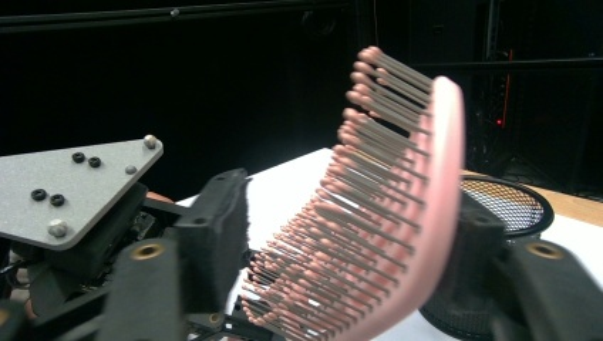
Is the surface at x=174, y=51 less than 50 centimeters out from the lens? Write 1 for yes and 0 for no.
0
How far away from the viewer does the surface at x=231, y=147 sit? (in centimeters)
Roughly 126.5 centimeters.
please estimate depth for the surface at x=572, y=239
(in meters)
I'd say 0.314 meters.
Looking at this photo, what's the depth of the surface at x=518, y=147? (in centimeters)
The depth is 175.3 centimeters.
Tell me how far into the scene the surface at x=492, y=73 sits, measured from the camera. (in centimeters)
It's about 100.8 centimeters away.
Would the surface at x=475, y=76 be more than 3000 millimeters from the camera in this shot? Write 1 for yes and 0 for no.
0
